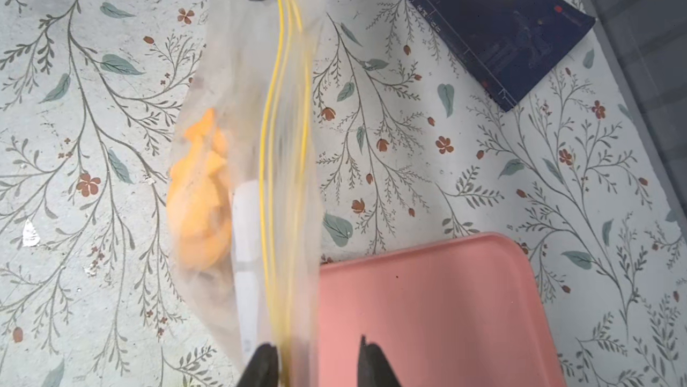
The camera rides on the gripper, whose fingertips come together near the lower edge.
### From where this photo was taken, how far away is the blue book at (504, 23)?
14.0 in

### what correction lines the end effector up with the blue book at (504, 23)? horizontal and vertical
right by 7.0 in, up by 1.6 in

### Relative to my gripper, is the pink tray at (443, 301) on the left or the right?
right

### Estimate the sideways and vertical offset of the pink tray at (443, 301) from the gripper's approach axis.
right by 3.7 in, down by 5.2 in

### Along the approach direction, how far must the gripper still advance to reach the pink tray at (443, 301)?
5.7 in

